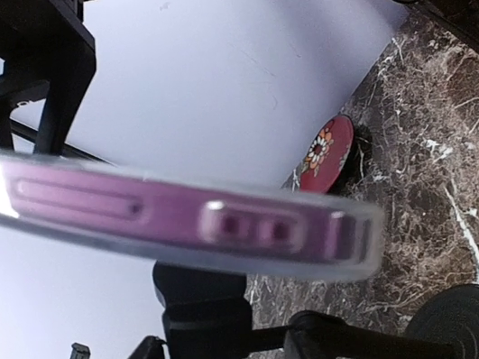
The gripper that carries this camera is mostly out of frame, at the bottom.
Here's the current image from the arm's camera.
To point right at the phone stand near (x=455, y=351), I need to shift 16 cm to the right and 8 cm down.
